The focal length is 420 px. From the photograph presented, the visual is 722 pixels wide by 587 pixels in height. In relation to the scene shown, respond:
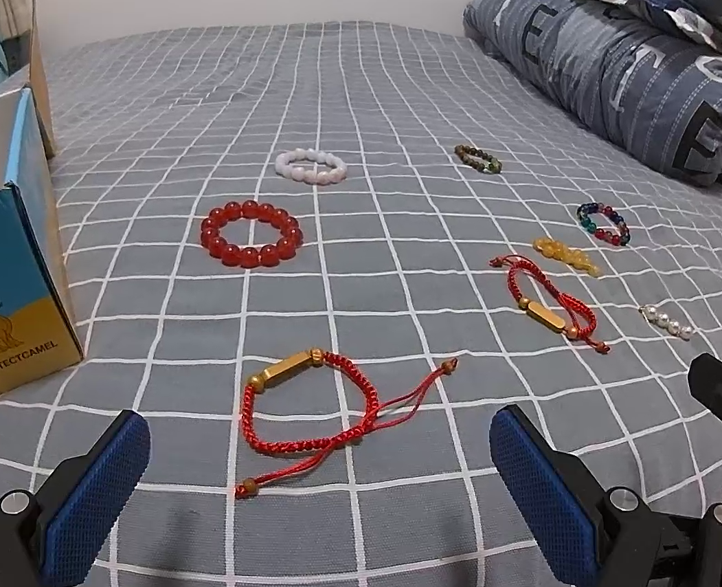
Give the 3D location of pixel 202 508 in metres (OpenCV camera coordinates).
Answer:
(-0.060, 0.084, 0.142)

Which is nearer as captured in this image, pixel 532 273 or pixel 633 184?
pixel 532 273

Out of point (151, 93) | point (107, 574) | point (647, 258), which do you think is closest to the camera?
point (107, 574)

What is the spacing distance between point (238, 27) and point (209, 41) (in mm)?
140

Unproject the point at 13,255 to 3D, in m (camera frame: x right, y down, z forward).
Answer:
(-0.156, -0.018, 0.143)

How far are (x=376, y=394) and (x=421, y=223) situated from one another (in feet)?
0.56

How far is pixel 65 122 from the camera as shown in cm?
55.6

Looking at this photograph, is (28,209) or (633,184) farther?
(633,184)

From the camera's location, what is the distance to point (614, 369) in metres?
0.22

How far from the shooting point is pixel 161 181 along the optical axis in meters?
0.36

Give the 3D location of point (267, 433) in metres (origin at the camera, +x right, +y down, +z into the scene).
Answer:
(-0.039, 0.060, 0.171)

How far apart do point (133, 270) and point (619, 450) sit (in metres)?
0.31

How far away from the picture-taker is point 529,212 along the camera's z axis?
0.37m

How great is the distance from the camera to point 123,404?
173 mm

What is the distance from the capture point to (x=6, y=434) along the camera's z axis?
5.78 inches

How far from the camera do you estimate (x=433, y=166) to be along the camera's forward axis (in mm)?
428

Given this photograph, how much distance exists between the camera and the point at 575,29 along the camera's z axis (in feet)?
2.14

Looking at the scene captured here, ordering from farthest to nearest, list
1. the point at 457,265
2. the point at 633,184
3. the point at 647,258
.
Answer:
the point at 633,184 > the point at 647,258 > the point at 457,265

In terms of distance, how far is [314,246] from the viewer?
293mm

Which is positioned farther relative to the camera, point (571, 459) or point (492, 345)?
point (492, 345)

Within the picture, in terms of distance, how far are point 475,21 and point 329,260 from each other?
1.14 meters

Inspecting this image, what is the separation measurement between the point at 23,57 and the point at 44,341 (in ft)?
4.77

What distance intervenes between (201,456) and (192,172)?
306 mm
